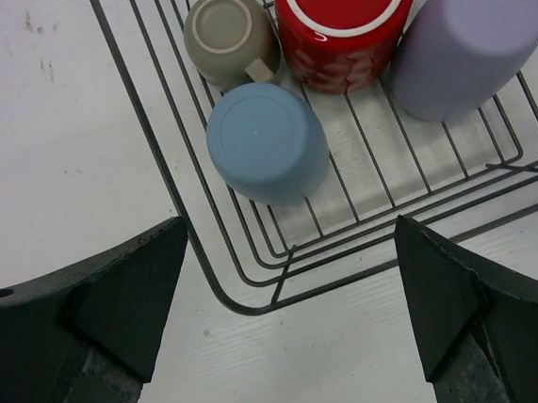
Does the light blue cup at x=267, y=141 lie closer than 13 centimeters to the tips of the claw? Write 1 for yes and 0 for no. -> 1
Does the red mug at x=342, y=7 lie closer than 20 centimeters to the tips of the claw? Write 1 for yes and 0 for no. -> 1
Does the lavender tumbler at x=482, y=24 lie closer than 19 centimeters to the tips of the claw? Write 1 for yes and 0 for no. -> 1
